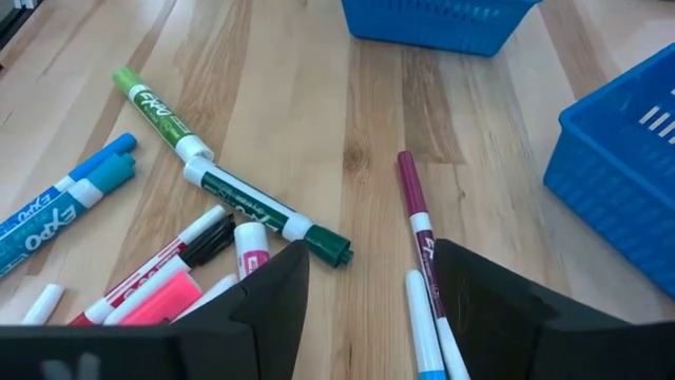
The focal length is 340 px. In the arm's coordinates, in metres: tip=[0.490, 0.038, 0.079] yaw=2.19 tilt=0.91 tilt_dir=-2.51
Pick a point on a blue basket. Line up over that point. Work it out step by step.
Blue basket: pixel (610, 172)
Where the gripper would land: (359, 313)
Offset right in the image ≈ 0.123 m
Offset up in the image ≈ 0.056 m
Image right, in the arm's axes = (cos(yaw), sin(yaw)) = (cos(2.19), sin(2.19)) = (-0.580, 0.814)
Image up, in the arm's axes = (-sin(yaw), cos(yaw)) = (-0.814, -0.580)
Move = offset right * image right + offset up * image up = 0.123 * (-0.580, 0.814) + 0.056 * (-0.814, -0.580) = (-0.117, 0.068) m
New position = tip + move = (0.490, 0.038) + (-0.117, 0.068) = (0.373, 0.106) m
Length of the move = sqrt((-0.117)^2 + 0.068^2) = 0.135 m
Lined up to begin with (within 0.02 m)? 0.135 >= 0.02, so no
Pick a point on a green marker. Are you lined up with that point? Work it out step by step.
Green marker: pixel (264, 209)
Where the gripper would land: (359, 313)
Offset right in the image ≈ -0.055 m
Offset up in the image ≈ 0.055 m
Image right, in the arm's axes = (cos(yaw), sin(yaw)) = (cos(2.19), sin(2.19)) = (-0.580, 0.814)
Image up, in the arm's axes = (-sin(yaw), cos(yaw)) = (-0.814, -0.580)
Move = offset right * image right + offset up * image up = -0.055 * (-0.580, 0.814) + 0.055 * (-0.814, -0.580) = (-0.013, -0.077) m
New position = tip + move = (0.490, 0.038) + (-0.013, -0.077) = (0.477, -0.039) m
Length of the move = sqrt((-0.013)^2 + (-0.077)^2) = 0.078 m
Lined up (within 0.02 m)? 0.078 >= 0.02, so no
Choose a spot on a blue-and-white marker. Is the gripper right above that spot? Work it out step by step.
Blue-and-white marker: pixel (45, 223)
Where the gripper would land: (359, 313)
Offset right in the image ≈ -0.185 m
Offset up in the image ≈ 0.047 m
Image right, in the arm's axes = (cos(yaw), sin(yaw)) = (cos(2.19), sin(2.19)) = (-0.580, 0.814)
Image up, in the arm's axes = (-sin(yaw), cos(yaw)) = (-0.814, -0.580)
Move = offset right * image right + offset up * image up = -0.185 * (-0.580, 0.814) + 0.047 * (-0.814, -0.580) = (0.069, -0.178) m
New position = tip + move = (0.490, 0.038) + (0.069, -0.178) = (0.559, -0.140) m
Length of the move = sqrt(0.069^2 + (-0.178)^2) = 0.191 m
Lined up (within 0.02 m)? 0.191 >= 0.02, so no
